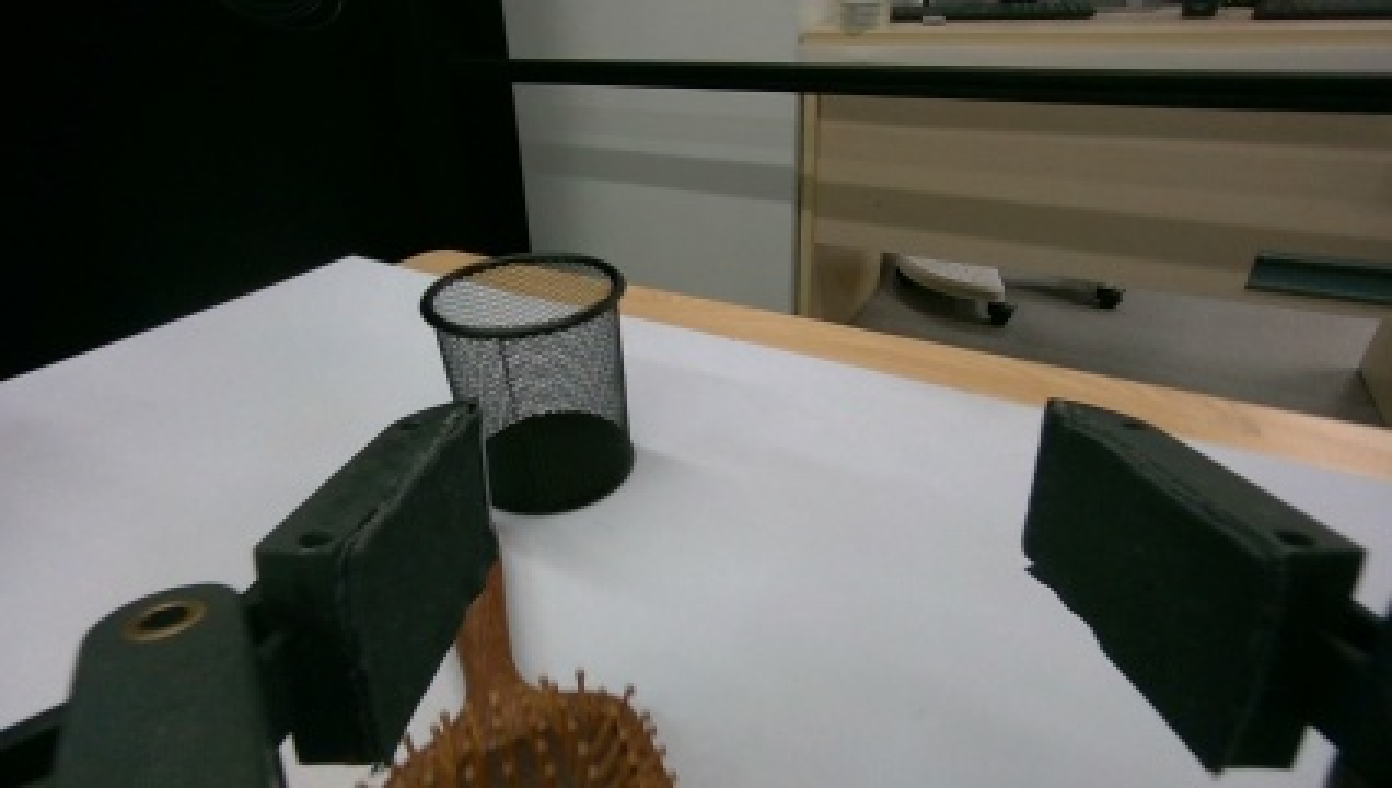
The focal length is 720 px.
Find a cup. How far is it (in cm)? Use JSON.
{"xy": [533, 402], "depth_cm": 30.4}
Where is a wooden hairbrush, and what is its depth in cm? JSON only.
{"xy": [576, 720], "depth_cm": 21.1}
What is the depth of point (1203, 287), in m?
1.23
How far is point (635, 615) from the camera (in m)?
0.28
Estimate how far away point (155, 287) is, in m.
0.90
